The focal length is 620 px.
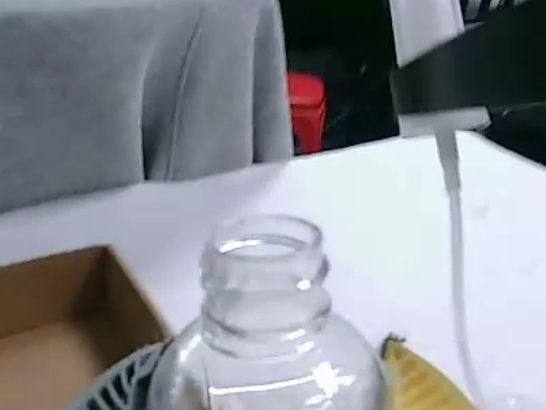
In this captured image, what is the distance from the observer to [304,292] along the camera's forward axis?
0.099 metres

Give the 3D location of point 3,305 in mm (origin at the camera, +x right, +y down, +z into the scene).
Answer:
(-162, 61, 361)

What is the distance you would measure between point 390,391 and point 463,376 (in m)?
0.302

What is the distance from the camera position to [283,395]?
3.73 inches

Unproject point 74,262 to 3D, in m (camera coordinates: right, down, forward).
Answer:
(-0.124, 0.036, 0.378)

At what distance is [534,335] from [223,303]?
353 mm

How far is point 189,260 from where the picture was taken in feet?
1.602

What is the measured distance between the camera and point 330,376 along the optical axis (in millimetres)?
98

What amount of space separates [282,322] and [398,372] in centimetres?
2.3

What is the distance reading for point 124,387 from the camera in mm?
99

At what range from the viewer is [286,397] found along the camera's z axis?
0.095m

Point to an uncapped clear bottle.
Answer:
(267, 384)

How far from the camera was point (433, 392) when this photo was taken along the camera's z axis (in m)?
0.101

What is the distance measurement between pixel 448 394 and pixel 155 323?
25.1cm

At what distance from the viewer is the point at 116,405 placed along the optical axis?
0.095 metres
